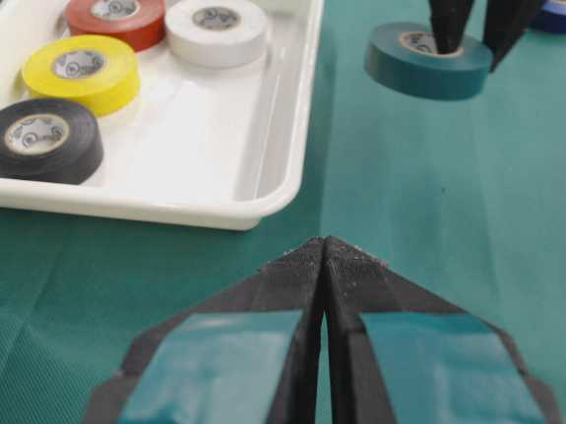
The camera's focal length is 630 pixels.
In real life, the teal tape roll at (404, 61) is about 61 mm long.
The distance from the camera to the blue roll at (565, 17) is 531 mm.
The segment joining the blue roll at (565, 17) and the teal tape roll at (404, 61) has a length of 299 mm.
